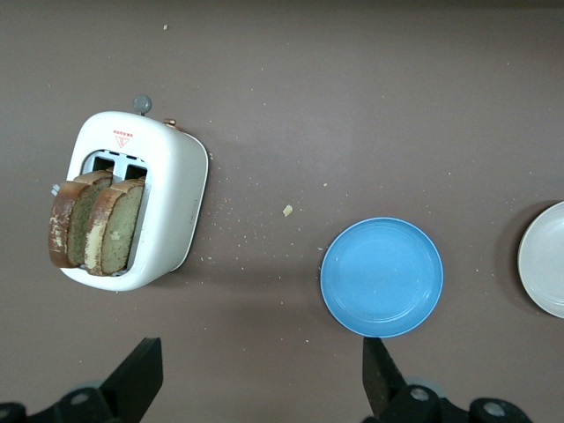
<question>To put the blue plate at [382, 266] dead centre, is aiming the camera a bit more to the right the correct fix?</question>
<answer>yes</answer>
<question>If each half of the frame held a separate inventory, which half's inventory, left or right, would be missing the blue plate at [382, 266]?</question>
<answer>left</answer>
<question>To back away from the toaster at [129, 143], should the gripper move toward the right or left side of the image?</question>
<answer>right</answer>
